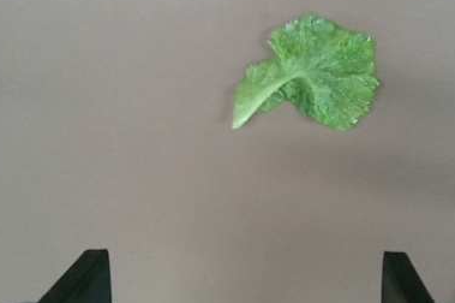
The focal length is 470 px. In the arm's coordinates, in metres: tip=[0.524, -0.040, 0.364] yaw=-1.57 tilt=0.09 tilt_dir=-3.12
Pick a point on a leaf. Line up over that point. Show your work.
Leaf: pixel (321, 70)
Going straight down, the gripper lands at: (265, 101)
Offset right in the image ≈ 0.061 m
Offset up in the image ≈ 0.035 m
Image right, in the arm's axes = (cos(yaw), sin(yaw)) = (cos(-1.57), sin(-1.57)) = (0.001, -1.000)
Image up, in the arm's axes = (-sin(yaw), cos(yaw)) = (1.000, 0.001)
Move = offset right × image right + offset up × image up = 0.061 × (0.001, -1.000) + 0.035 × (1.000, 0.001) = (0.035, -0.061) m
New position = tip + move = (0.524, -0.040) + (0.035, -0.061) = (0.559, -0.101) m
Length of the move = √(0.035² + (-0.061)²) = 0.070 m
Already lined up (within 0.02 m)? 0.070 ≥ 0.02, so no
